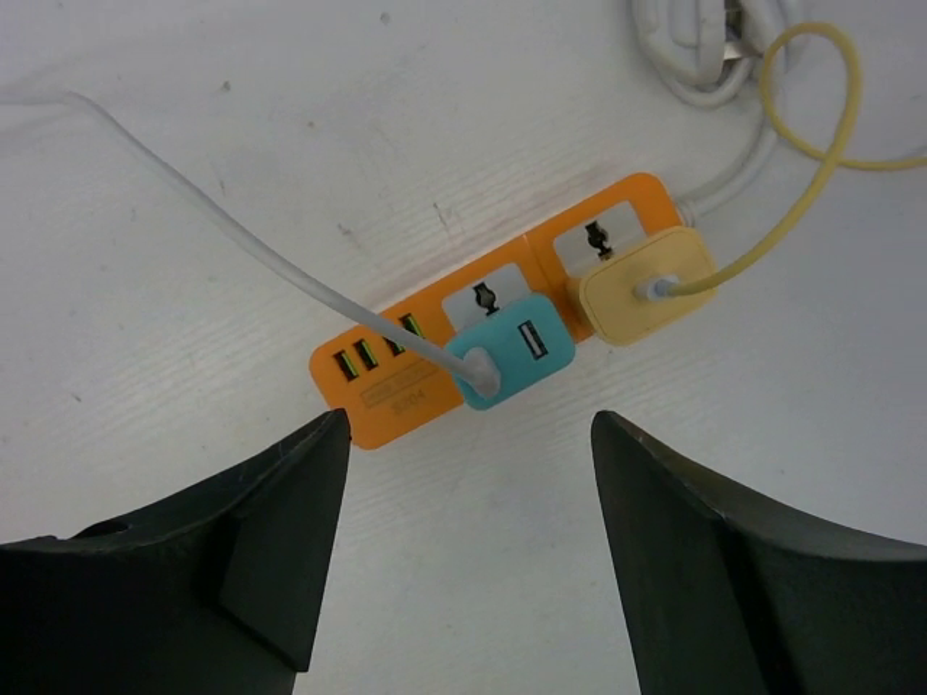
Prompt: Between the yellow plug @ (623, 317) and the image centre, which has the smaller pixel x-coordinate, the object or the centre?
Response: The centre.

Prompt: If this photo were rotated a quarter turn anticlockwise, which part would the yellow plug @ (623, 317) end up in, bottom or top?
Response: Top.

